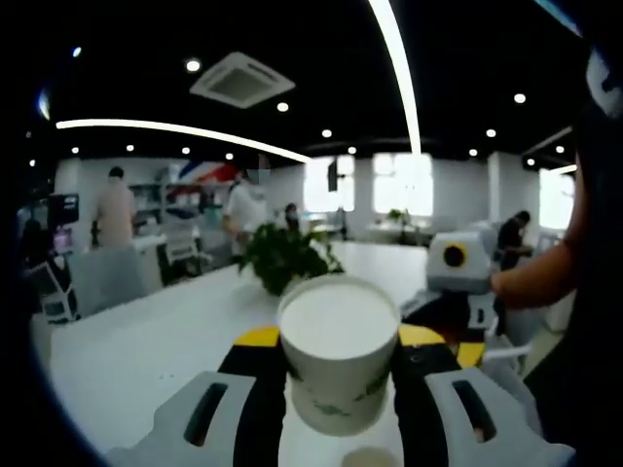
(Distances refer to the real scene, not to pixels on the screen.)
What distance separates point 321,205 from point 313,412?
617.9 centimetres

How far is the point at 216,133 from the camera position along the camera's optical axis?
3137 millimetres

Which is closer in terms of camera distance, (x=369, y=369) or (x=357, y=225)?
(x=369, y=369)

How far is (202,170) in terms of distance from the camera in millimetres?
4663

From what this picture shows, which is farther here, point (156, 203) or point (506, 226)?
point (156, 203)

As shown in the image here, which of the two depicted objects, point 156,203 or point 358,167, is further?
point 358,167

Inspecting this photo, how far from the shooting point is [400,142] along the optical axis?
14.288 feet

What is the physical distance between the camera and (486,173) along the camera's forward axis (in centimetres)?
411.5

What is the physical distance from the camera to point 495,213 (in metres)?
3.774

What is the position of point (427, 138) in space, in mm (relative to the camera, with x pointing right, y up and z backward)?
(2202, 2336, -4036)

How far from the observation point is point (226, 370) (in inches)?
2.57

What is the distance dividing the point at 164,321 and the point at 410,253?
165.7 centimetres

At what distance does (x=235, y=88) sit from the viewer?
1.669m

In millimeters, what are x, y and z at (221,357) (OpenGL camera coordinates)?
(-300, -318, -435)

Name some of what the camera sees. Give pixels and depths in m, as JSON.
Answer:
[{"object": "white paper cup", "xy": [338, 350], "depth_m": 0.069}]

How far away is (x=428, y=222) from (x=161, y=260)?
563.7 centimetres

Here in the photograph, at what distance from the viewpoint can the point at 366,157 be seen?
549.5 centimetres

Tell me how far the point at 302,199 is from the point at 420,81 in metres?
4.936
